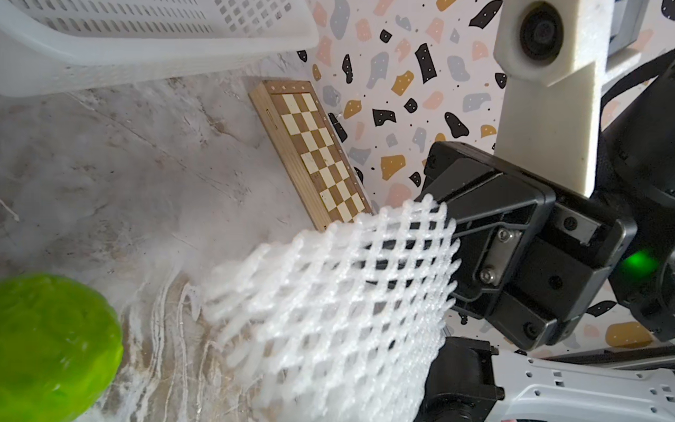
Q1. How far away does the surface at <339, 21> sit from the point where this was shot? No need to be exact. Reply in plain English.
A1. From the viewpoint of this photo, the surface at <339, 21> is 0.64 metres away.

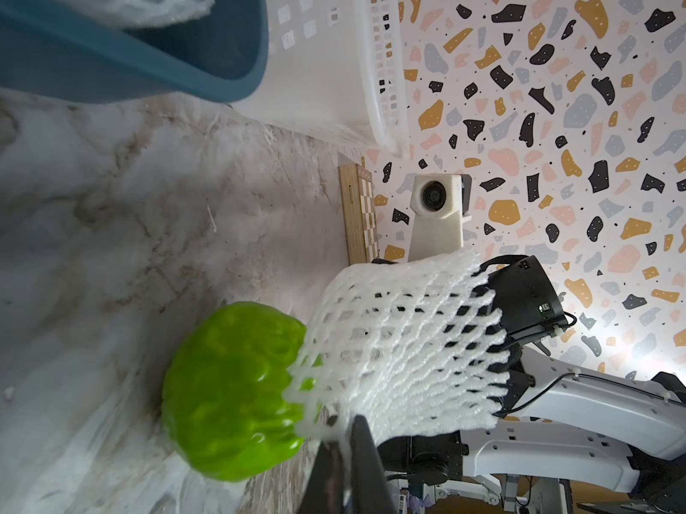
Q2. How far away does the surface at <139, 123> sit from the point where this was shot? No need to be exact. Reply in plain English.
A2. From the viewpoint of this photo, the surface at <139, 123> is 0.13 metres away.

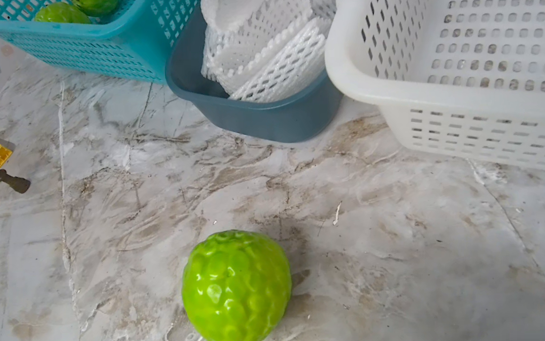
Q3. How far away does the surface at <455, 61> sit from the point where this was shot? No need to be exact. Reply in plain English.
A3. From the viewpoint of this photo, the surface at <455, 61> is 0.27 metres away.

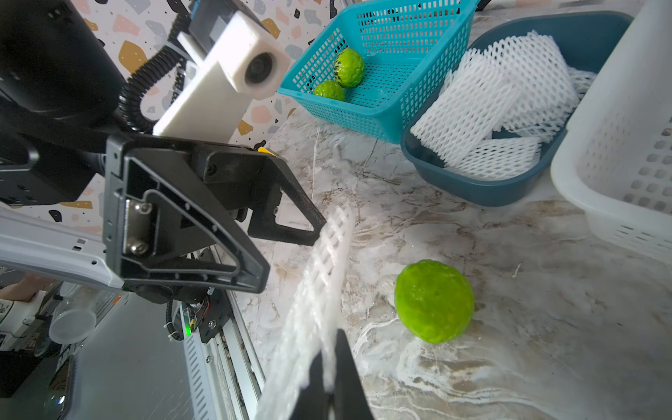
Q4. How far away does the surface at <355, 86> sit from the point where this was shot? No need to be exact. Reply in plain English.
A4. From the viewpoint of this photo, the surface at <355, 86> is 0.56 metres away.

